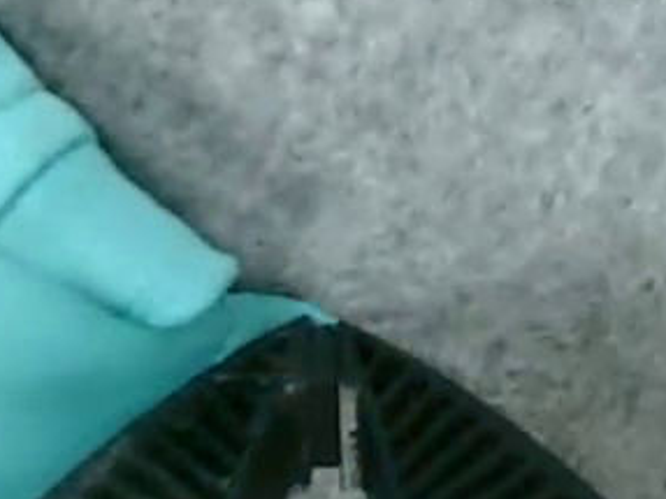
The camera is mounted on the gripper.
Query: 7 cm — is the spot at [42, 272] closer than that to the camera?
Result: no
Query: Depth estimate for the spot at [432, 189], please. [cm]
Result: roughly 11.3 cm
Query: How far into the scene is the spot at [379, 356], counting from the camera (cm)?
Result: roughly 11.8 cm
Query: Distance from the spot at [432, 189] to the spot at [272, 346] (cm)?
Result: roughly 2.5 cm
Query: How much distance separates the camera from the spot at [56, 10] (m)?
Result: roughly 0.107 m
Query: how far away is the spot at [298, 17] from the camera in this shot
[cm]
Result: roughly 10.6 cm
